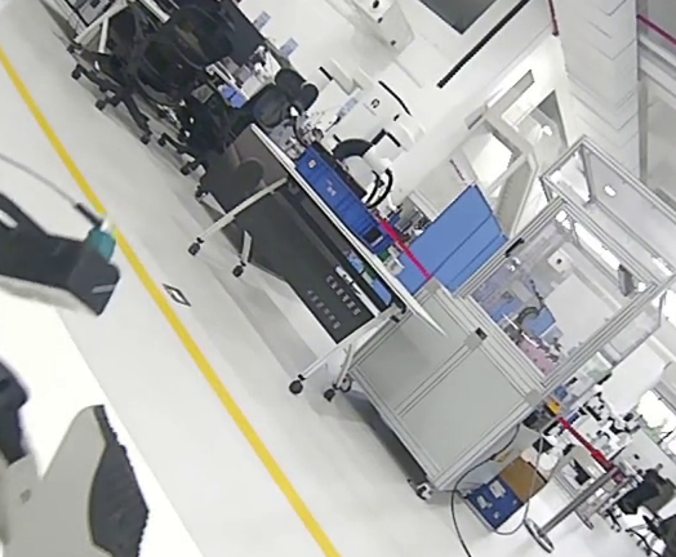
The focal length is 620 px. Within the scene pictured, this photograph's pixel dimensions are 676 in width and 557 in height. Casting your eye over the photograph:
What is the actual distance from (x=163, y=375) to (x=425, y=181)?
532.1 cm

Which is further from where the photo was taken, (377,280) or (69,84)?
(69,84)

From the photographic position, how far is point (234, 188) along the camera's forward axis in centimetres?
465.4

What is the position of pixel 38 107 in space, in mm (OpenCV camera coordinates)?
(-1634, -936, 3615)

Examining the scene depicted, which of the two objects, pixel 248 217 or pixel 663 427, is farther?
pixel 663 427

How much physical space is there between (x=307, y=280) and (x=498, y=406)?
1.274m

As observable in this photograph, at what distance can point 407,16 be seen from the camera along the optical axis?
7.069 metres

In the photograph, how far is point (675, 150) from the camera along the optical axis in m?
6.605

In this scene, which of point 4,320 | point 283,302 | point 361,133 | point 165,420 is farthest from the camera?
point 361,133

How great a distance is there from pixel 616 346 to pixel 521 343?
60.7 cm

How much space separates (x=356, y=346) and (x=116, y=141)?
2.116 metres

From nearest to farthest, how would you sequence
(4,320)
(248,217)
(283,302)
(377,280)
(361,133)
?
1. (4,320)
2. (377,280)
3. (248,217)
4. (283,302)
5. (361,133)

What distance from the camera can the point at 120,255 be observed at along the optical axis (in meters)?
2.905

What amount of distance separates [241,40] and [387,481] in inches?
141.13

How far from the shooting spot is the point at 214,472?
2037 millimetres

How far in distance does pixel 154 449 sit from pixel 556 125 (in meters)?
6.468

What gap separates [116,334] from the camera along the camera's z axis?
2.290 m

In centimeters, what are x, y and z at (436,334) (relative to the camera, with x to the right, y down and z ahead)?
(59.7, 32.3, 356.7)

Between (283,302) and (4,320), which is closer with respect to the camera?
(4,320)

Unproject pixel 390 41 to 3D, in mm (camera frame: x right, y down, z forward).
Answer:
(613, -2572, 7067)

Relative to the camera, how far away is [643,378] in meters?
5.555

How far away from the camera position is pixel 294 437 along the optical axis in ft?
8.914

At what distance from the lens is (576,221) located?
367.9 centimetres
